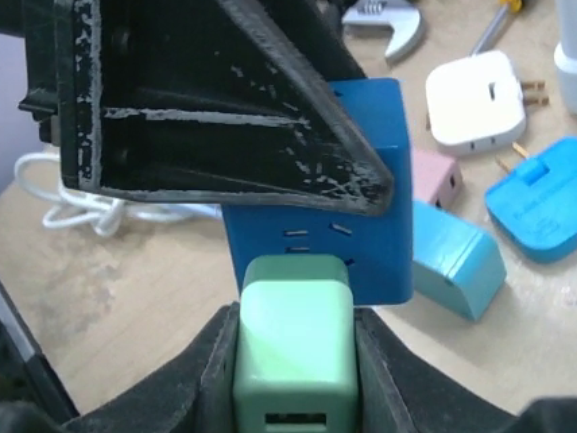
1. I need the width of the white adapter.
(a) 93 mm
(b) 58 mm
(b) 58 mm
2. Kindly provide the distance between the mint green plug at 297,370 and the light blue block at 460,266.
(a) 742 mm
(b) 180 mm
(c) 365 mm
(b) 180 mm
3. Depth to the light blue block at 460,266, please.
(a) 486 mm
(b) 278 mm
(b) 278 mm
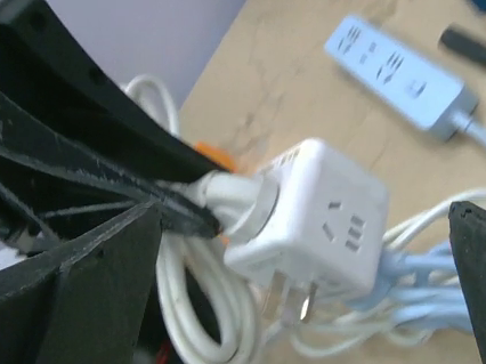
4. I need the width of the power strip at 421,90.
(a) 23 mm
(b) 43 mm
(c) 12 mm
(b) 43 mm
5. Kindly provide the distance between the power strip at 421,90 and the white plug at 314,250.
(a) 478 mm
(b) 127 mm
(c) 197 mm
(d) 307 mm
(c) 197 mm
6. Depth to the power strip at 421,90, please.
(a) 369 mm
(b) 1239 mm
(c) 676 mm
(a) 369 mm
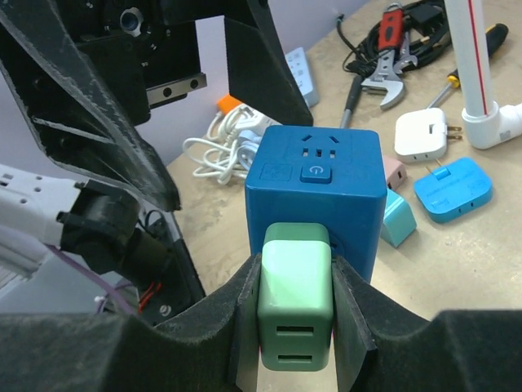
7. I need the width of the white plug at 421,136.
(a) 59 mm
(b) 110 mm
(a) 59 mm
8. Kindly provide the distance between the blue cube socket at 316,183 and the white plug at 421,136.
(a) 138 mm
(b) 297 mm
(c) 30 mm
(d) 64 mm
(b) 297 mm
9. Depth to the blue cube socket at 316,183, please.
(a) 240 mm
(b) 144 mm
(b) 144 mm
